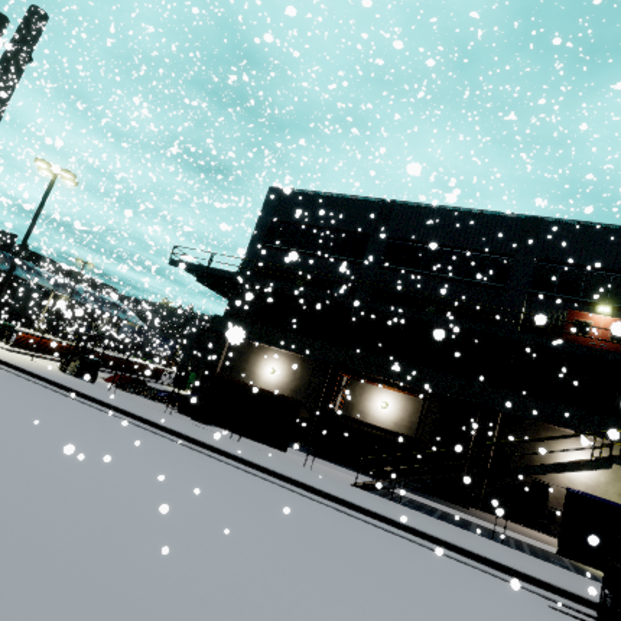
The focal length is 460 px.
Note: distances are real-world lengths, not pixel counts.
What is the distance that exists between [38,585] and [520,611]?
334 inches

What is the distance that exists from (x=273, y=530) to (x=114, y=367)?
27223mm

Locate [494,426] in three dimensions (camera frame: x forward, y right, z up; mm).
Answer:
(22265, 8827, -5569)

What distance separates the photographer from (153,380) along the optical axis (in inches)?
1425

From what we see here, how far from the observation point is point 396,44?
606 centimetres

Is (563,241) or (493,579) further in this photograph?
(563,241)

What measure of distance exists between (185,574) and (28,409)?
9.13m

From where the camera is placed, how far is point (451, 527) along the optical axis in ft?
45.5

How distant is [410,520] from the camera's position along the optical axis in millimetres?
12958

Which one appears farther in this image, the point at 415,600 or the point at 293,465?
the point at 293,465

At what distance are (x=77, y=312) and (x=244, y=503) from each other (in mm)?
5430

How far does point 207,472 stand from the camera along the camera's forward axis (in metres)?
12.0

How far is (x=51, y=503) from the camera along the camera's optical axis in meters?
6.85

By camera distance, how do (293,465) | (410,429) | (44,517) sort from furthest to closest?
(410,429), (293,465), (44,517)

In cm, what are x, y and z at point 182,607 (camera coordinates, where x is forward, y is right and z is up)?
(516, -141, -327)

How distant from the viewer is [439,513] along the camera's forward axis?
1693 cm

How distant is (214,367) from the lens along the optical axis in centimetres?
2860

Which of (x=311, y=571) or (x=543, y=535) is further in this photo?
(x=543, y=535)

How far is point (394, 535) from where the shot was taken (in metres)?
11.8

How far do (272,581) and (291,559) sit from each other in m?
1.16

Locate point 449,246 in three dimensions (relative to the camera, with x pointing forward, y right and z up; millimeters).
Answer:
(25770, 7800, 3592)

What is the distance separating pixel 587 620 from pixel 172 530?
8.83m

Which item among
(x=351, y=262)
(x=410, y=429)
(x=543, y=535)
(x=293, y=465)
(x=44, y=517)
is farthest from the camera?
(x=351, y=262)
